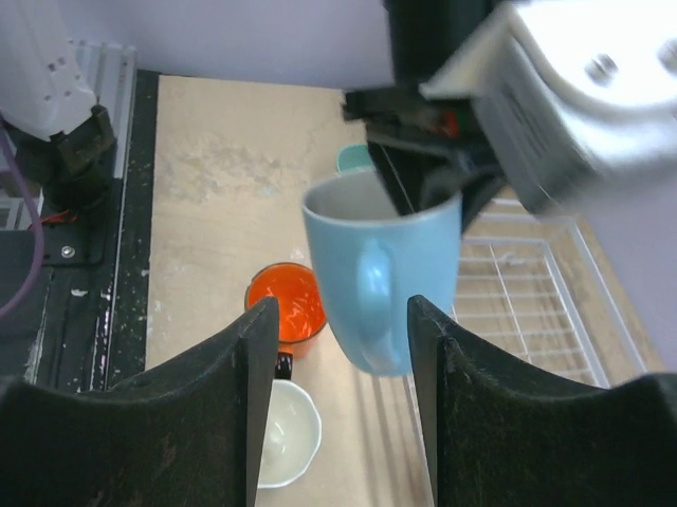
How should the gripper move laterally to back off from the light blue mug at x=377, y=258: to the right or to the left?
1) right 2) left
Answer: 2
What depth direction, closer to the camera or farther from it, takes the white bowl at x=292, y=438 to the light blue mug at x=377, y=258?
1) farther 2) closer
Answer: 2
Should the gripper translate right or left in the image frame to increase separation from the orange mug at x=290, y=282?
1) right 2) left
Answer: 1
